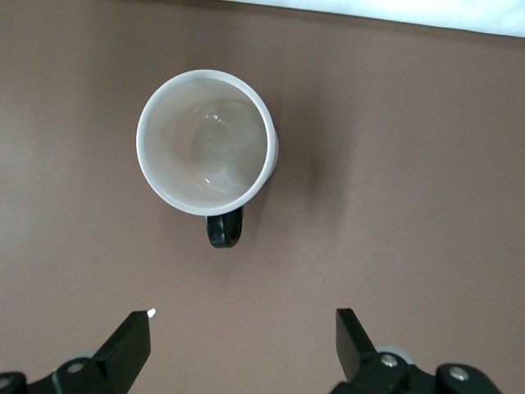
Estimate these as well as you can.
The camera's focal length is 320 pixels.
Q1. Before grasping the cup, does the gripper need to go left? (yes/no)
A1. Yes

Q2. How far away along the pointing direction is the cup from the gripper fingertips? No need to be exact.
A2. ~6 inches

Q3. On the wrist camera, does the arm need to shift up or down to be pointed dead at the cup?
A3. Up

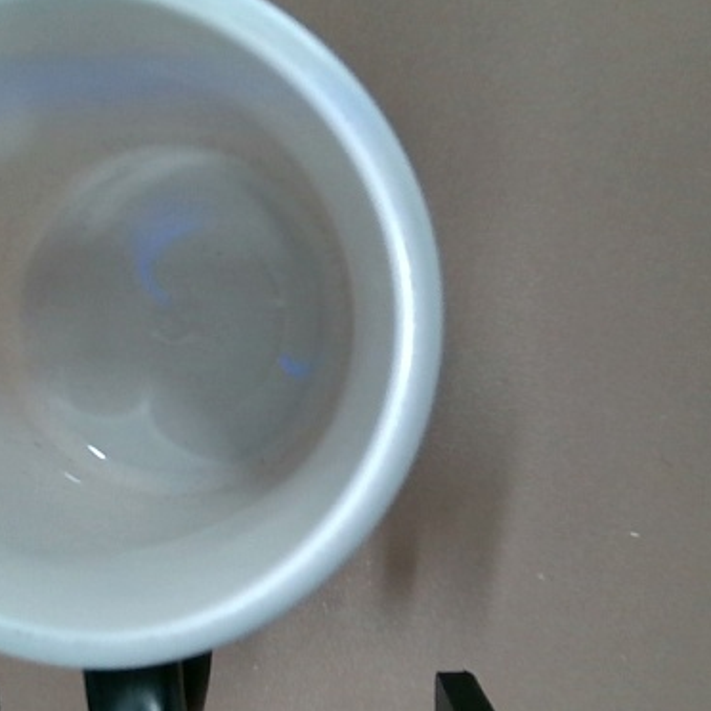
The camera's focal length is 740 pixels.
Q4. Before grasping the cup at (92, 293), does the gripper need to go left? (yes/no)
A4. Yes

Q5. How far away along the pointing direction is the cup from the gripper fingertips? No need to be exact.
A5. ~1 inch

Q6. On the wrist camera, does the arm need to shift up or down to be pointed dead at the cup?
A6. Up

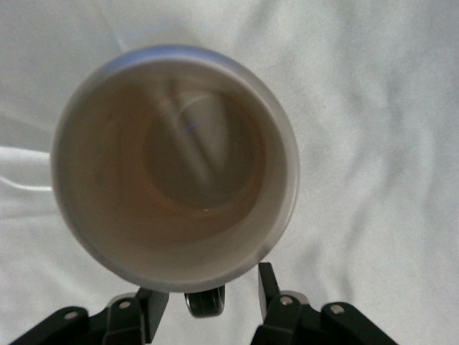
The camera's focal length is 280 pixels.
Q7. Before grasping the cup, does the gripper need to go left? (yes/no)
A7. Yes

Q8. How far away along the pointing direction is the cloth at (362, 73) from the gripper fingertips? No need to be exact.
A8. ~1 inch

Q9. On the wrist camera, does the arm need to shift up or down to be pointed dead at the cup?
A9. Up

